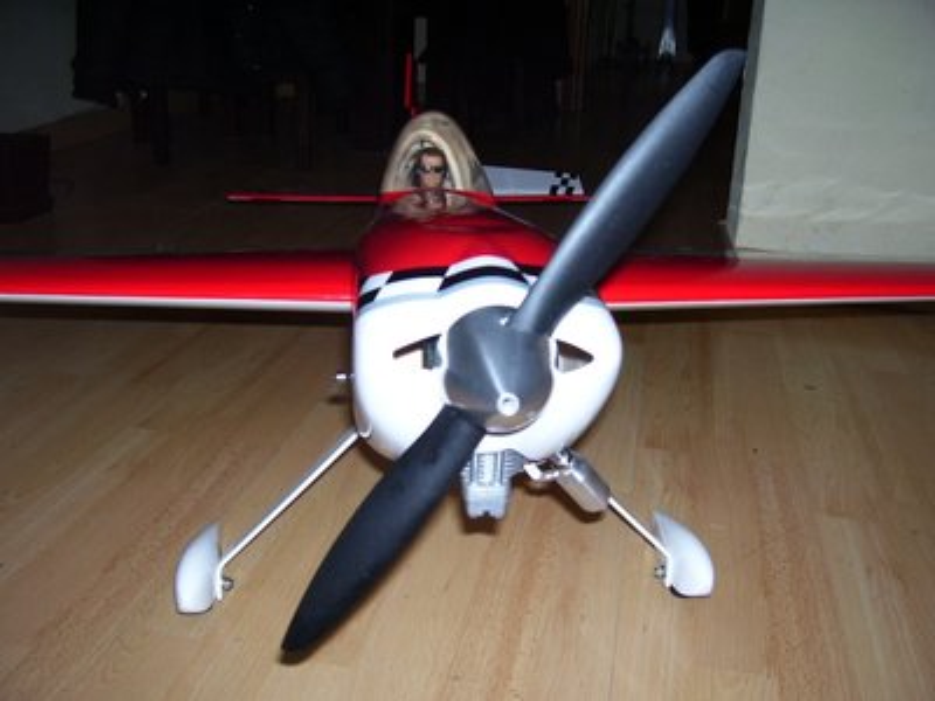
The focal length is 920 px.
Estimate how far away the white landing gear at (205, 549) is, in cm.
77.8
